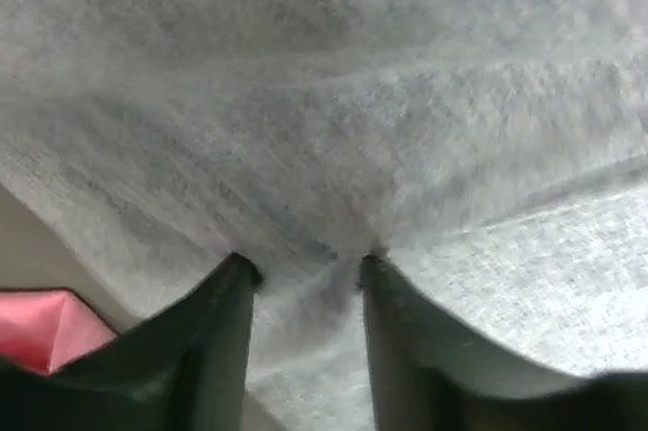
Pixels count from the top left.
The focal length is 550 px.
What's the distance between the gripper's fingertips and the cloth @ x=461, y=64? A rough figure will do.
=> 66mm.
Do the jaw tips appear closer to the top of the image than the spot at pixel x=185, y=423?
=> Yes.
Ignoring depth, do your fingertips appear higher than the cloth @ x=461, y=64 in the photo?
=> No.
